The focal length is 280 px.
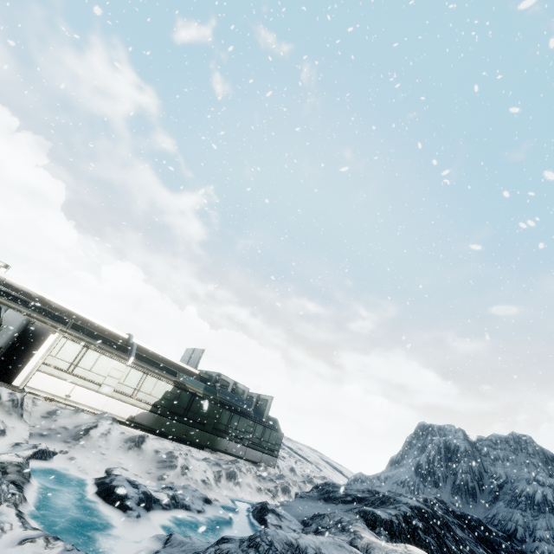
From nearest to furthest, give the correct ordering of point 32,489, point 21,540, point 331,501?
point 21,540
point 32,489
point 331,501

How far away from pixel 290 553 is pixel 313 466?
135 feet

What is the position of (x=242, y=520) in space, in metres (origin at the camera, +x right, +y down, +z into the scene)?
(-1.39, 9.91, 11.27)

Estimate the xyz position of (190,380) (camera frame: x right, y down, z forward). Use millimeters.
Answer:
(-6075, 7224, 19344)

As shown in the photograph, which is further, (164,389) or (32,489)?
(164,389)

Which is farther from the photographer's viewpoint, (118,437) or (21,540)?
(118,437)

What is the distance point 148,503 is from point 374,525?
374 inches

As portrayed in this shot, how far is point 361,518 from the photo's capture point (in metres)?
12.1

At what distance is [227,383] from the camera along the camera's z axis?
74.1 ft

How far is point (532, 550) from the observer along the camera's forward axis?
1930 cm

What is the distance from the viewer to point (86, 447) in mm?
10203

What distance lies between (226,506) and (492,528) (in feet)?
75.1

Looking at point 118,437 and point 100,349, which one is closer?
point 118,437

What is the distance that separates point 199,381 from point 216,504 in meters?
10.7

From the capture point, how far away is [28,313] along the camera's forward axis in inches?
536

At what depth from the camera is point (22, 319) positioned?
42.5 ft

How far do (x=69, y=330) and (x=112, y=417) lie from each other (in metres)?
5.38

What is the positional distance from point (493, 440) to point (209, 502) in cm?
3424

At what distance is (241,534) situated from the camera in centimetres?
969

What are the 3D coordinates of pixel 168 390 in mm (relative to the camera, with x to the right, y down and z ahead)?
(-6777, 7102, 17281)

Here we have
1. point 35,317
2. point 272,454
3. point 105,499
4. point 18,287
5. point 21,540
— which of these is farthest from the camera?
point 272,454

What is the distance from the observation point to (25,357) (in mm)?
13055

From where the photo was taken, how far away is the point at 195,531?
816 centimetres
